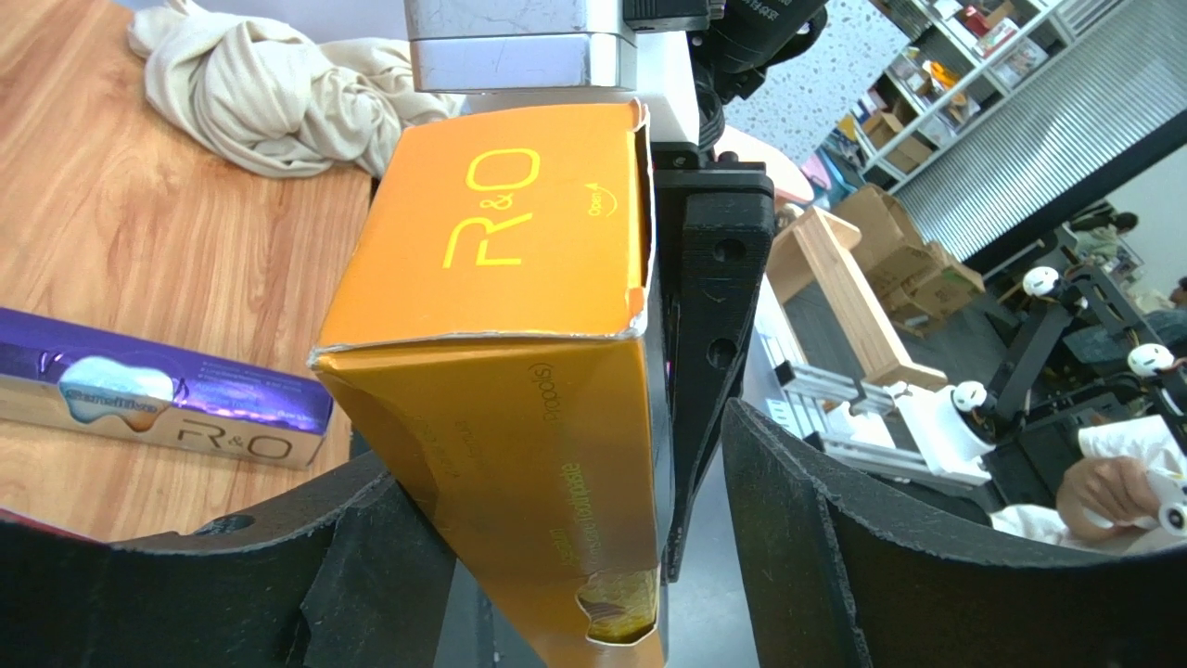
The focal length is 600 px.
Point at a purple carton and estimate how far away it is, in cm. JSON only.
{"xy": [93, 381], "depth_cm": 31.3}
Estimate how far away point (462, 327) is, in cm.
7.1
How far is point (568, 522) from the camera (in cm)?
10.4
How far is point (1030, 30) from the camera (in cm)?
347.9
